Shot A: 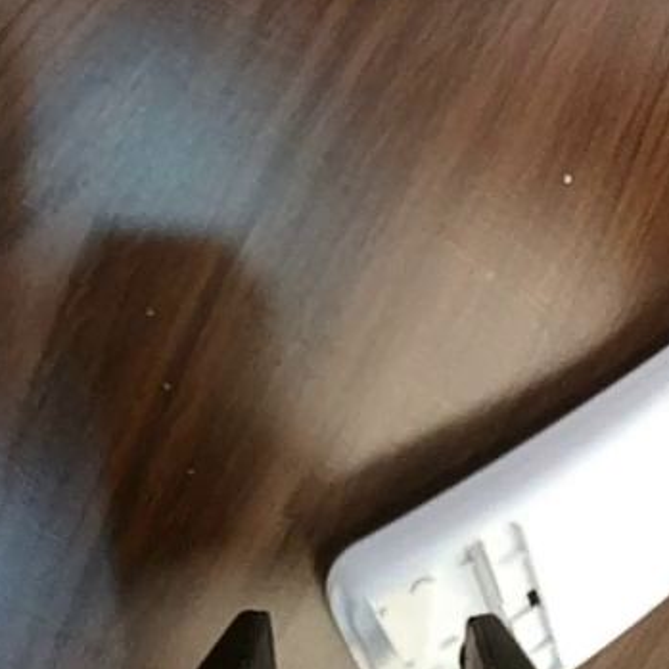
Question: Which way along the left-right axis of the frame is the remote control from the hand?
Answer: right

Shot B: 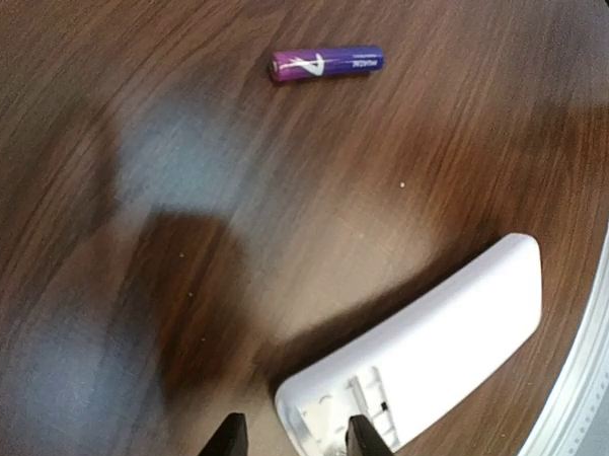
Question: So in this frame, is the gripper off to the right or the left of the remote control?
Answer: left

